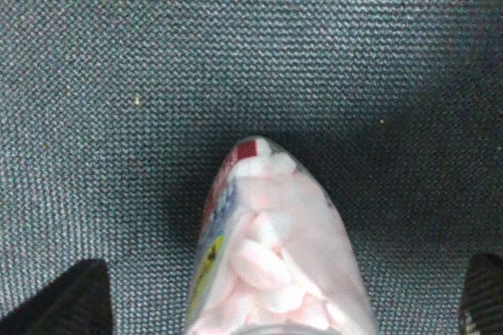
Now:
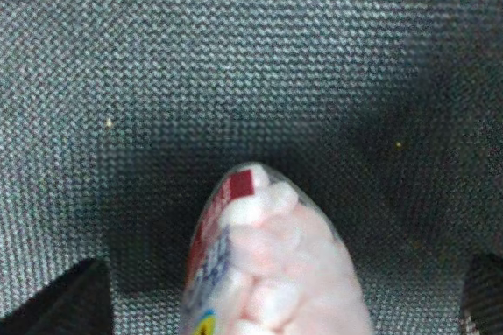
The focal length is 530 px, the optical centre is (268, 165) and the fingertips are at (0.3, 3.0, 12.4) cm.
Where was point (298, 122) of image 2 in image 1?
[295, 101]
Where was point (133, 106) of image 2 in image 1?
[157, 87]
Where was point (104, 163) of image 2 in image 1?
[132, 136]
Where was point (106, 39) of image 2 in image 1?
[137, 30]
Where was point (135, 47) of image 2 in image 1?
[160, 37]
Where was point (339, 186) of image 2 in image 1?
[332, 160]
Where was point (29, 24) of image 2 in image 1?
[75, 17]
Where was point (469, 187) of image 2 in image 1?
[445, 161]
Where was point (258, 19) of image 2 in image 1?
[260, 13]
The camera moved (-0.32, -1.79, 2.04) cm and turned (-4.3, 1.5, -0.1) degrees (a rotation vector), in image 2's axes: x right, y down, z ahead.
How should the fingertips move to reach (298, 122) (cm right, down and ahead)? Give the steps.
Same point in image 1: (295, 101)
Lens distortion: small
Corrected for the turn = (295, 101) rotated by (4.3, -1.5, 0.1) degrees = (281, 60)
Parallax in y = 60 - 122 = -62 px
Pixels from centre = 60 - 165 = -105 px
Depth = (focal length * move down - pixels from centre * move ahead) / parallax = (530 * (-1.79) - (-105) * 2.04) / (-62) = (-948.7 - (-214.2)) / (-62) = -734.5 / (-62) = 11.8 cm
Right of the camera = (x - centre x) * depth / focal length = (298 - 268) * 11.8 / 530 = 0.7 cm
Down from the camera = (y - centre y) * depth / focal length = (122 - 165) * 11.8 / 530 = -1.0 cm
From the fingertips = (right, down, depth) - fingertips = (0.7, -1.0, 11.8) - (0.3, 3.0, 12.4) = (0.4, -4.0, -0.6) cm
Is that point where the fingertips would close? no
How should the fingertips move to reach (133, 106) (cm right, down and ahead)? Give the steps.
Same point in image 1: (157, 87)
Lens distortion: small
Corrected for the turn = (157, 87) rotated by (4.3, -1.5, 0.1) degrees = (141, 45)
Parallax in y = 45 - 106 = -61 px
Pixels from centre = 45 - 165 = -120 px
Depth = (focal length * move down - pixels from centre * move ahead) / parallax = (530 * (-1.79) - (-120) * 2.04) / (-61) = (-948.7 - (-244.8)) / (-61) = -703.9 / (-61) = 11.5 cm
Right of the camera = (x - centre x) * depth / focal length = (133 - 268) * 11.5 / 530 = -2.9 cm
Down from the camera = (y - centre y) * depth / focal length = (106 - 165) * 11.5 / 530 = -1.3 cm
From the fingertips = (right, down, depth) - fingertips = (-2.9, -1.3, 11.5) - (0.3, 3.0, 12.4) = (-3.2, -4.3, -0.9) cm
Is that point where the fingertips would close? no
